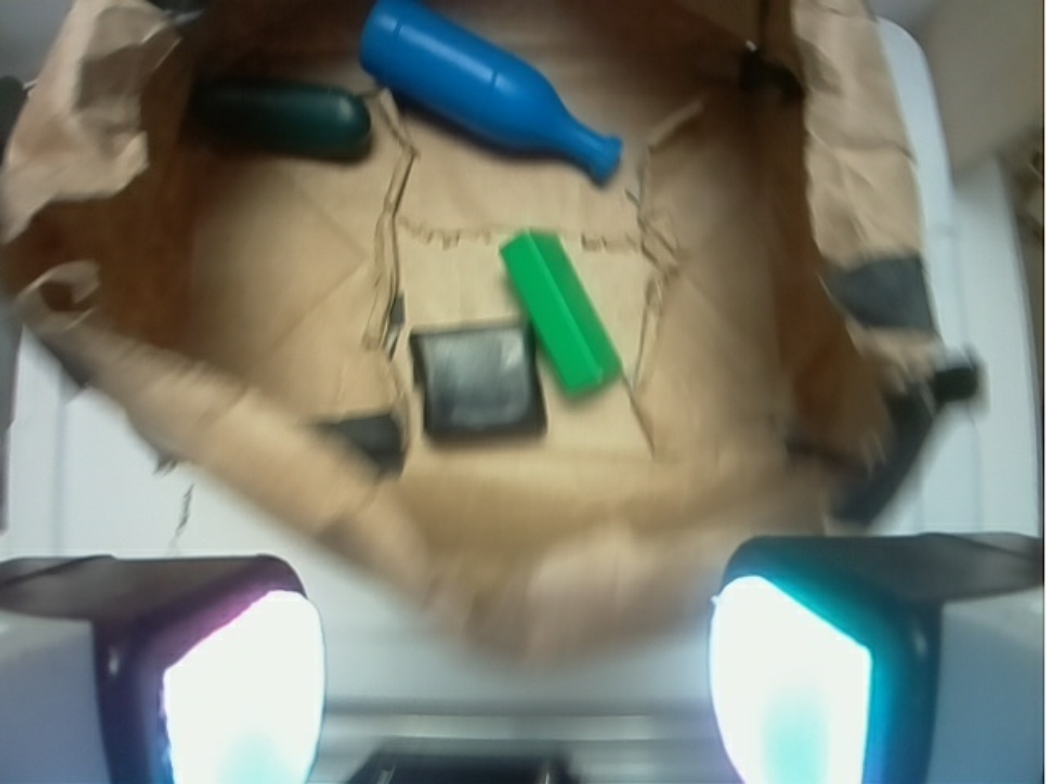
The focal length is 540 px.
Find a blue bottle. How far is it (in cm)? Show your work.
Location: (427, 57)
Edge pixels: (471, 130), (512, 56)
Size in the image = √((512 - 471)² + (130 - 56)²) = 85 px
Real size ≈ 3.3 cm
Depth = focal length · real size / size in the image = 540 · 3.3 / 85 = 21.0 cm
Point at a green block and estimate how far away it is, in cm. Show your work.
Location: (576, 342)
Edge pixels: (521, 233), (598, 387)
Size in the image = √((598 - 521)² + (387 - 233)²) = 172 px
Real size ≈ 6.3 cm
Depth = focal length · real size / size in the image = 540 · 6.3 / 172 = 19.8 cm
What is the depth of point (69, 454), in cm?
21.9
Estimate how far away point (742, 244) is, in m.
0.221
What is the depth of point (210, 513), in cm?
21.6
